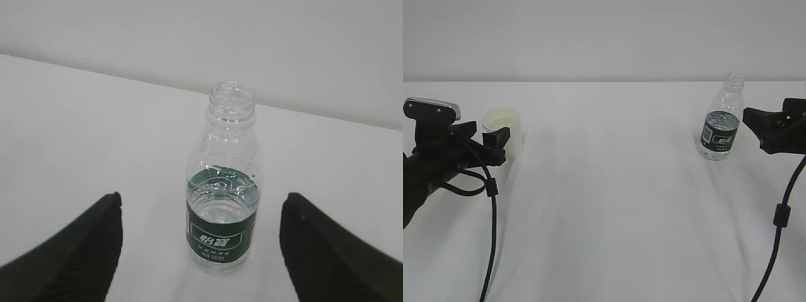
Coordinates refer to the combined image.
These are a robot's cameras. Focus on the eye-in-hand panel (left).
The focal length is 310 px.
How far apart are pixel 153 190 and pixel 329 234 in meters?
0.292

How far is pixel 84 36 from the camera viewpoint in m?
0.566

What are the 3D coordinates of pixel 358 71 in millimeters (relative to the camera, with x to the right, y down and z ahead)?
(225, -99, 451)

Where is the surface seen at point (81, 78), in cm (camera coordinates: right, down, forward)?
(-22.2, -11.3, 57.0)

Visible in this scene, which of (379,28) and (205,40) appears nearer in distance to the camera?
(379,28)

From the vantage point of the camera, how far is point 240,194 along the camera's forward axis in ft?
0.750

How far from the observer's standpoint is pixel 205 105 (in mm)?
508

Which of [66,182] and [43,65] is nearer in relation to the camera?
[66,182]

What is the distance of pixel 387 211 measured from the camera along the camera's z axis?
0.347 meters

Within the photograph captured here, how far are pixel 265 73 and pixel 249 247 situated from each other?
0.306 meters

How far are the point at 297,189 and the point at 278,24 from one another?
23.6cm

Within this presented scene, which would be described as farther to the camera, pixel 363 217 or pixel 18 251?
pixel 363 217

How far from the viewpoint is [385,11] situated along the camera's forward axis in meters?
0.392

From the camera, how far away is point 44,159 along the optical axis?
15.65 inches

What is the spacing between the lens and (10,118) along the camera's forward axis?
1.528ft

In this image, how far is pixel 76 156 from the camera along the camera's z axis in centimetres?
40.2

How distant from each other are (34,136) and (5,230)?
0.156 meters
